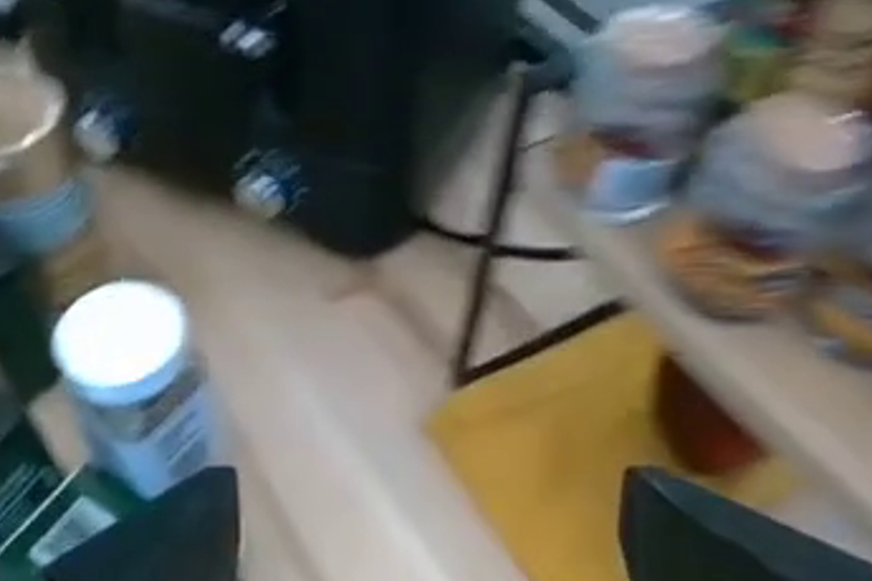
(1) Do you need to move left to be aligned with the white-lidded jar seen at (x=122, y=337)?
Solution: yes
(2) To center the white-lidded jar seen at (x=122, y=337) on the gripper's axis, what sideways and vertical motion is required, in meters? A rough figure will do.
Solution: Go 0.10 m to the left and 0.04 m down.
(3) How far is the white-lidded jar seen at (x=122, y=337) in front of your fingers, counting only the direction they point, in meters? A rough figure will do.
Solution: I'd say 0.18 m.
